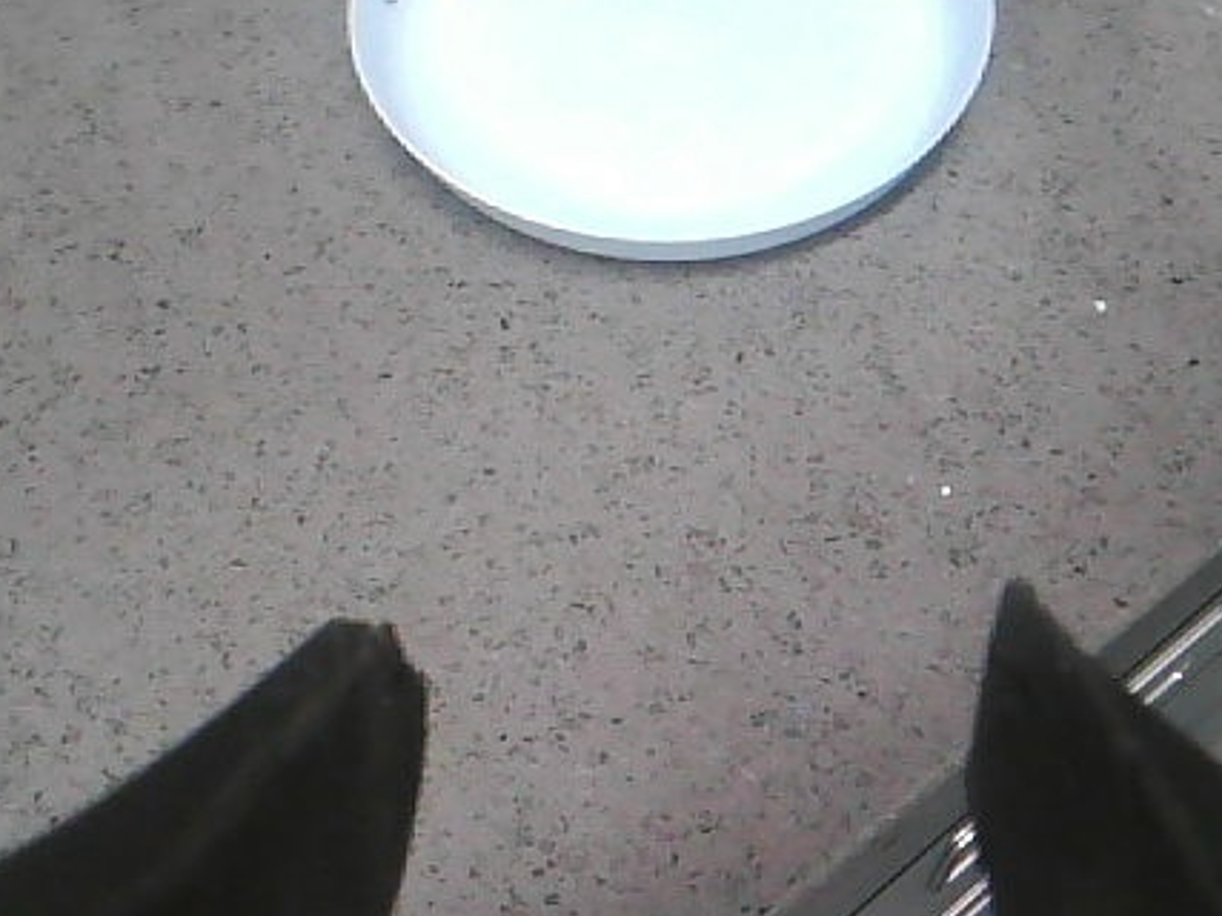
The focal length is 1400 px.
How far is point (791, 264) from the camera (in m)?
0.374
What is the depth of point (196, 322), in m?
0.365
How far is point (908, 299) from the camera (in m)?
0.368
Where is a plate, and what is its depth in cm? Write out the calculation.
Location: (673, 24)
Edges: (350, 27), (991, 27)
Size in the image = 991 − 350 = 641 px
Actual size ≈ 18.1 cm
Distance = focal length × actual size / size in the image = 1400 × 18.1 / 641 = 39.5 cm
